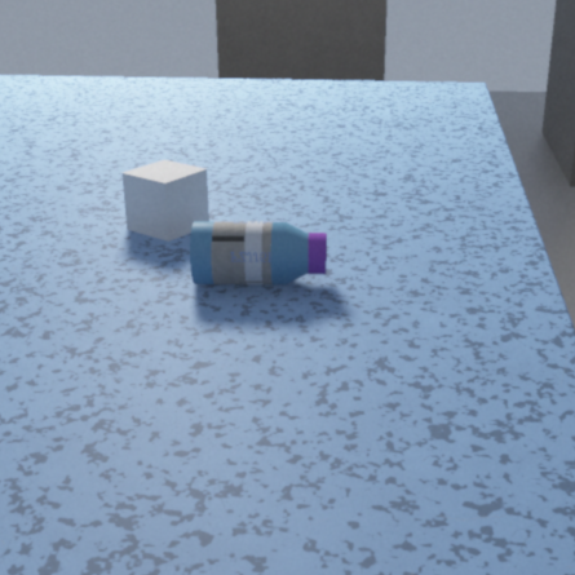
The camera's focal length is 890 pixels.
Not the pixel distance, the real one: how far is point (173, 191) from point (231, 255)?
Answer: around 13 cm
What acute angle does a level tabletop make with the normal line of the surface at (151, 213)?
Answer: around 0°
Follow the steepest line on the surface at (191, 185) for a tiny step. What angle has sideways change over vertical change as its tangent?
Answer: around 0°
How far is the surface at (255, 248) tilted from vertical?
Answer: around 29°
